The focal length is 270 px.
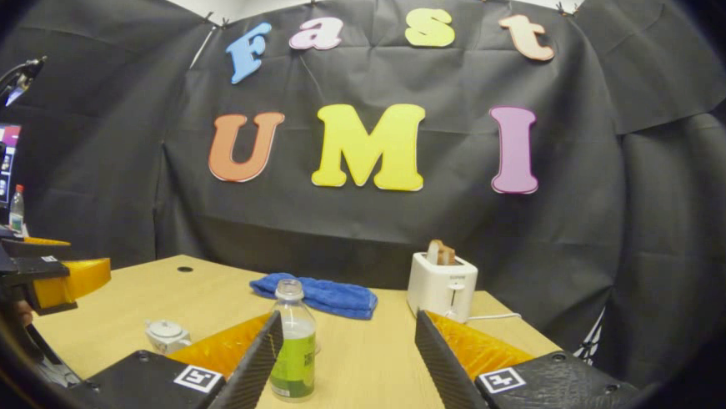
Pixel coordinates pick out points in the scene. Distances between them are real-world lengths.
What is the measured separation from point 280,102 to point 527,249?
100.9cm

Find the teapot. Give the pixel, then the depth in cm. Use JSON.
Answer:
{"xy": [167, 335], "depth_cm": 25.6}

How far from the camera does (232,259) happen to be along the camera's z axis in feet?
2.862

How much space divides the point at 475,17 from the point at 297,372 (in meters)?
1.311

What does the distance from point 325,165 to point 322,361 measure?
2.056ft

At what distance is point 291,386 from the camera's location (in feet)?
0.837

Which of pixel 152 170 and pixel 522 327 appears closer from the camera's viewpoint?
pixel 522 327

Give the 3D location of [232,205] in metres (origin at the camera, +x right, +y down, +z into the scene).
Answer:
(-0.466, 0.008, 0.872)

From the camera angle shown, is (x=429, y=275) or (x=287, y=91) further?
(x=287, y=91)

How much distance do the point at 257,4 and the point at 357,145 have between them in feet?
4.244

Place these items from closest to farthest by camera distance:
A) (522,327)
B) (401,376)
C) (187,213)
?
1. (401,376)
2. (522,327)
3. (187,213)

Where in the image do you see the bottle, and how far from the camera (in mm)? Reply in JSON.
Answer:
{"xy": [293, 345], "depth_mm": 245}

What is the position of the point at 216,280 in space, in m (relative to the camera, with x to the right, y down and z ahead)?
(-0.439, 0.265, 0.682)

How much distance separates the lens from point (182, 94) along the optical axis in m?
0.935

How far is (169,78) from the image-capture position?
2.811 feet

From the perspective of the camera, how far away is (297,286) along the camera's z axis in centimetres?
27.5

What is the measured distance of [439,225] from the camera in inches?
29.28

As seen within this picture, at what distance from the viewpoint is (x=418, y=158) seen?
76.1cm

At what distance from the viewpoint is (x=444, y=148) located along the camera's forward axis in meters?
0.743
